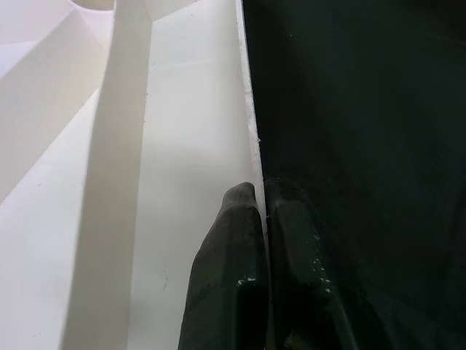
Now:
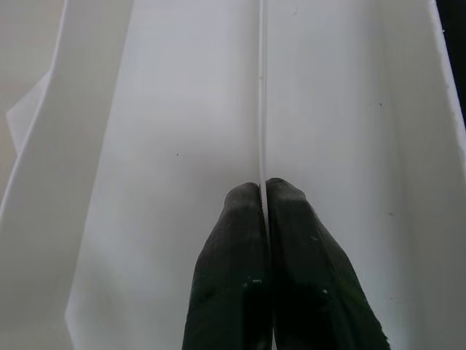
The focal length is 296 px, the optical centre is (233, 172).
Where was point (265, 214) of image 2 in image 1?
on the gripper
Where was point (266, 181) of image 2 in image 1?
on the gripper
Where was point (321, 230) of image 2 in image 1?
on the gripper
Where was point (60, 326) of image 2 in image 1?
out of view
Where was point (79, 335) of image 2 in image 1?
out of view
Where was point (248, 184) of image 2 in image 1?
on the gripper
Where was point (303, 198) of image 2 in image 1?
on the gripper
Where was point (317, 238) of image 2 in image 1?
on the gripper
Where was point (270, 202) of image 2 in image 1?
on the gripper
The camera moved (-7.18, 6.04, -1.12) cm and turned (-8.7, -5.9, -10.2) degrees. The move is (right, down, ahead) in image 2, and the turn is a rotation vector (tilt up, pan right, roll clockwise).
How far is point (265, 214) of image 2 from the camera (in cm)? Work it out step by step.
Same point in image 1: it moves with the camera, so can't triangulate
Depth ≈ 8.4 cm
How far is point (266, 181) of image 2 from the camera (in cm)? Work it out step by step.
Same point in image 1: it moves with the camera, so can't triangulate
Depth ≈ 10.4 cm
